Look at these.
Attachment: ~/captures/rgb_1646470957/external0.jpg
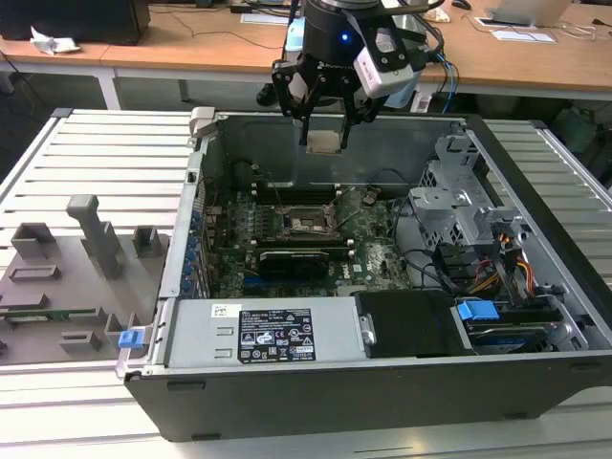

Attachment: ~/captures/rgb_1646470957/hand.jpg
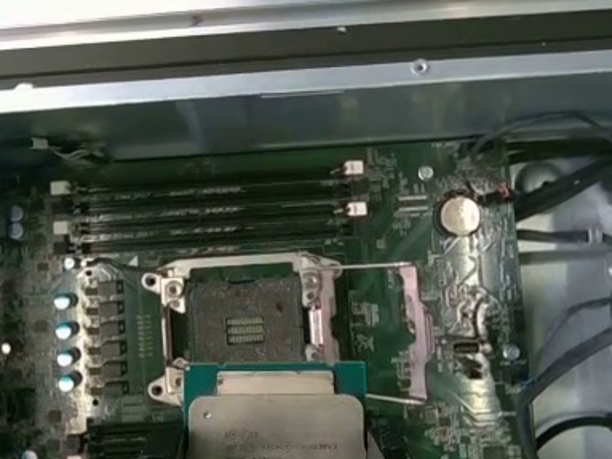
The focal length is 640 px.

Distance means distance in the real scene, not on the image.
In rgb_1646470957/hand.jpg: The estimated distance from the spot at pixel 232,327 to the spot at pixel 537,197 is eighteen centimetres.
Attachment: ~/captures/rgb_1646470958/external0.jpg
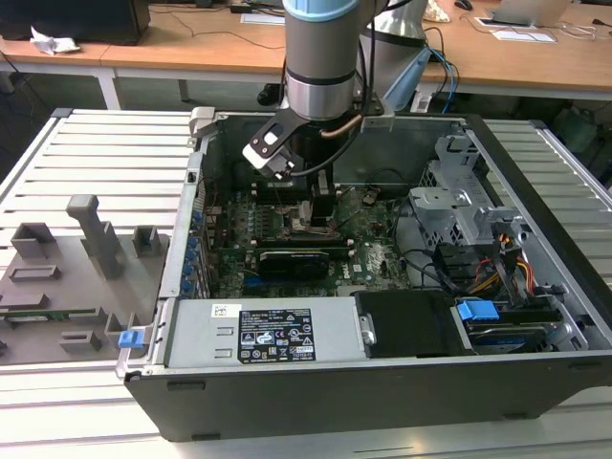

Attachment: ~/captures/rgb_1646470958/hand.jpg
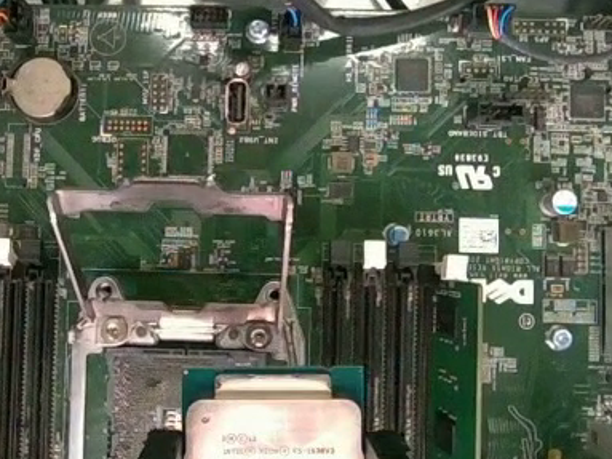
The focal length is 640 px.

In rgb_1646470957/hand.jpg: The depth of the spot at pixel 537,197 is thirty-five centimetres.
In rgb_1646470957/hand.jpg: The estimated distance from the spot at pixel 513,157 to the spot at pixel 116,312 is twenty-three centimetres.
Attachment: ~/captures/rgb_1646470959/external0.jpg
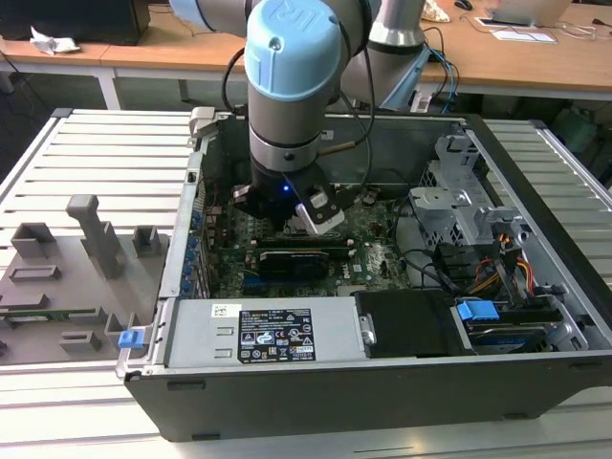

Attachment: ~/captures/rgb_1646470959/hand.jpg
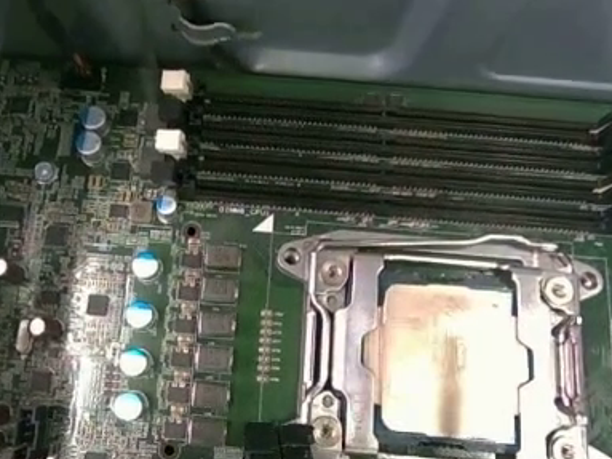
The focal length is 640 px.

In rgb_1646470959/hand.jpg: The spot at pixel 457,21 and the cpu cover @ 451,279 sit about eight centimetres from each other.
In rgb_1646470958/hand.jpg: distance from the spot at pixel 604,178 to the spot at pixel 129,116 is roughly sixteen centimetres
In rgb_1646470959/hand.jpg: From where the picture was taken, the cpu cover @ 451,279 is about twenty centimetres away.
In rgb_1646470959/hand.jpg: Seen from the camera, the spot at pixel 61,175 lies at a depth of twenty centimetres.
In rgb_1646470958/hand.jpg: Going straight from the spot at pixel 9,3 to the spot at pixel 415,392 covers eighteen centimetres.
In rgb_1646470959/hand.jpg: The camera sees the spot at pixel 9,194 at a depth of twenty centimetres.
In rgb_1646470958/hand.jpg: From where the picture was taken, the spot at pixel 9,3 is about nineteen centimetres away.
